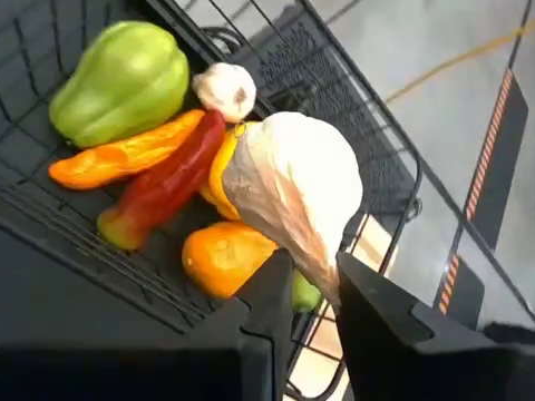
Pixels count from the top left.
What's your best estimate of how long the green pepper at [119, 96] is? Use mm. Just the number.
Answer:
100
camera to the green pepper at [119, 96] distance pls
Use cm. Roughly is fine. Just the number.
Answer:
24
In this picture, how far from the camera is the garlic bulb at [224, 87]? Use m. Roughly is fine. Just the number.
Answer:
0.28
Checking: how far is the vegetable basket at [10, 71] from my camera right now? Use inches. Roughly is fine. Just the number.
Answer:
10
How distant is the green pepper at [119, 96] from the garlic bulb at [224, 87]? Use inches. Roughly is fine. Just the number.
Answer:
3
